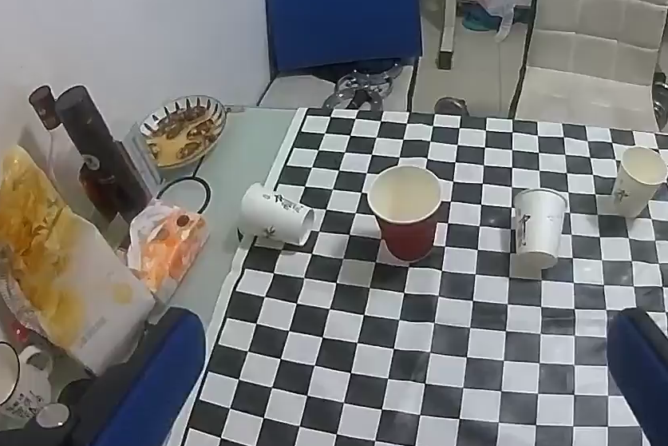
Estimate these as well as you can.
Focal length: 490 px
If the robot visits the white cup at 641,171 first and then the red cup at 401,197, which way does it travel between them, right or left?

left

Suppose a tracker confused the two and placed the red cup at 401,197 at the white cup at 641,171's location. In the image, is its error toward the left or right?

right

